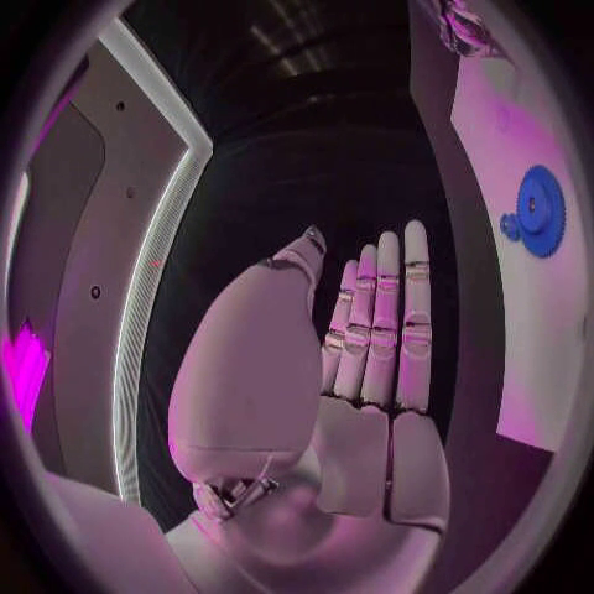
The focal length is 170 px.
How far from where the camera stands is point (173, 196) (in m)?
1.099

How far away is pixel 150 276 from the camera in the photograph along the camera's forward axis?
0.978m
